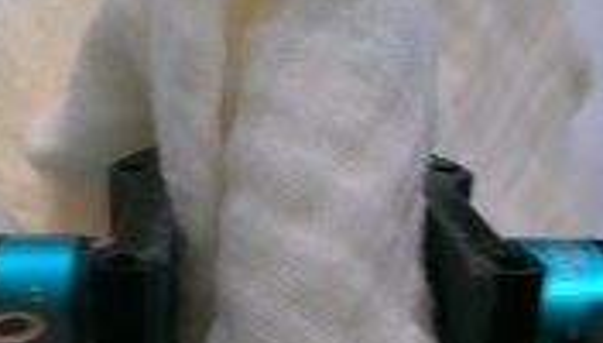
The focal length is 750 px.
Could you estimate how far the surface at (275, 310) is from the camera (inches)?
The camera is 3.0 inches from the surface at (275, 310).

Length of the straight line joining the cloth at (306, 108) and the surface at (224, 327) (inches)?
Around 1.0 inches, point to point.

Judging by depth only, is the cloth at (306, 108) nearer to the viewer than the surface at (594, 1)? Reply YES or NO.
YES

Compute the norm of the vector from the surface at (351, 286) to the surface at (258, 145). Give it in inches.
Estimated: 0.7 inches.

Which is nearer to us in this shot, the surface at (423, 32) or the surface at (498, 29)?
Closer: the surface at (423, 32)

